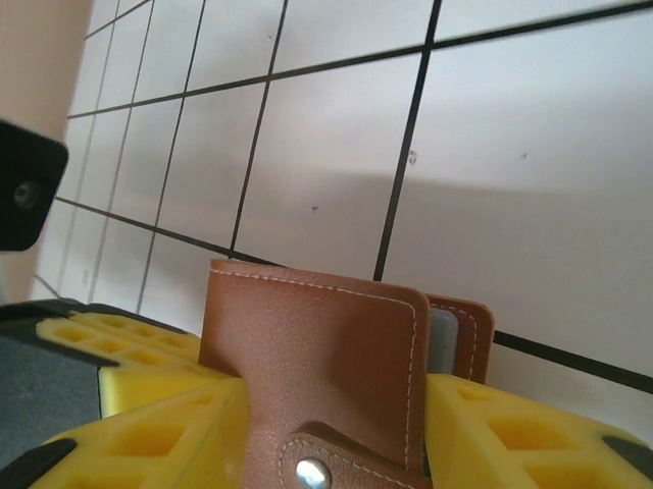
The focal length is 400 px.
How far apart sideways are the gripper tips and the credit card at (441, 341), and in what direction?
=> 0.024 m to the right
The distance from the gripper fingertips to the card holder at (317, 347) is what?
=> 0.014 m
What advance is still needed to bring the fingertips level with the credit card at (441, 341)?
=> 0.005 m
From the gripper's perspective, how far above or below its aim is the credit card at (441, 341)?
=> 0.012 m up
